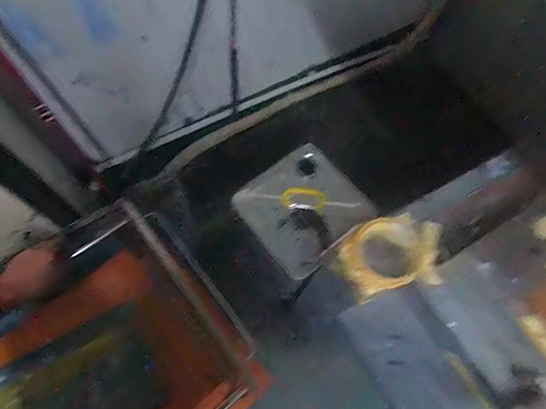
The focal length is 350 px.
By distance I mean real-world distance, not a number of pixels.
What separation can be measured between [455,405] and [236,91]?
1.152m

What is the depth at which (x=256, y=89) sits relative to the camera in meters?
1.360

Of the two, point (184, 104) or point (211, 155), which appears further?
point (211, 155)

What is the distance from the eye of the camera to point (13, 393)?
760 millimetres

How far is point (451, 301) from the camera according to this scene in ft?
1.455

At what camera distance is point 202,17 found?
3.032 feet

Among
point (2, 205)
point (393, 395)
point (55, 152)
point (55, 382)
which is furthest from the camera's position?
point (55, 152)

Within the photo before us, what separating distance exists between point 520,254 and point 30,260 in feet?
2.673

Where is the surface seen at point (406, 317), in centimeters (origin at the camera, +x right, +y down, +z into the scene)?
(19.5, 16.6, 52.7)

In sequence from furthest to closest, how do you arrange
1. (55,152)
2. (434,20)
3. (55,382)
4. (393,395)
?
(434,20) > (55,152) > (55,382) > (393,395)

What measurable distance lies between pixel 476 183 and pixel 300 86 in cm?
107.1

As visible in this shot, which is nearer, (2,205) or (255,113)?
(2,205)

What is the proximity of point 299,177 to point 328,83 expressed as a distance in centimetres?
87.1

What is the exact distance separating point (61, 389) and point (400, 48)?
1.601 metres

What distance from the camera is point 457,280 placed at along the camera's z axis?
0.433m

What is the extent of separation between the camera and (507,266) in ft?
1.321

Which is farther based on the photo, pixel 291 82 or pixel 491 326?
pixel 291 82

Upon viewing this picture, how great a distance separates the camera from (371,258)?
1.564 ft

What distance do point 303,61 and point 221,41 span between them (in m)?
0.420

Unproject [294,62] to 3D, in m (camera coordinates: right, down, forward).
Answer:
(0.081, -0.551, 1.369)

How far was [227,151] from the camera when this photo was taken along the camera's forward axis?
5.018ft

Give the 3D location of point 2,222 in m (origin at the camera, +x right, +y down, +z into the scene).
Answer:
(-0.539, 0.035, 0.674)

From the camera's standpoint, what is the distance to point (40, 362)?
2.612 ft
